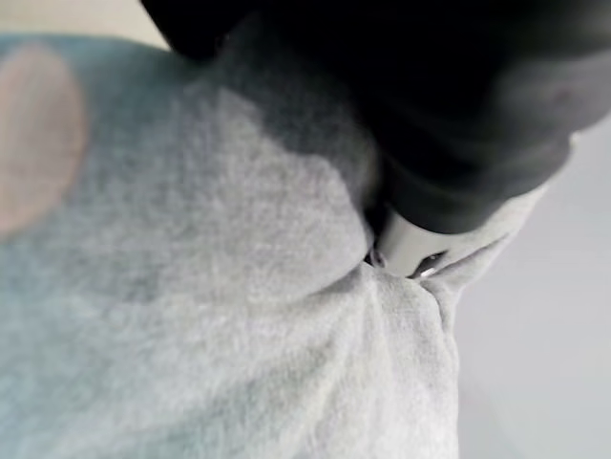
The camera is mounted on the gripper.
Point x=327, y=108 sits 5.9 cm from the camera.
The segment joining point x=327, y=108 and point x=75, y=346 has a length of 5.9 cm.
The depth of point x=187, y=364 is 5.2 cm.
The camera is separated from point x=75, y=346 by 4.5 cm.
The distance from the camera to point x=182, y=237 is 5.3 cm.
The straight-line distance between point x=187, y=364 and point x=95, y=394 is 1.3 cm.
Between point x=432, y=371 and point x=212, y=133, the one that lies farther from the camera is point x=432, y=371.
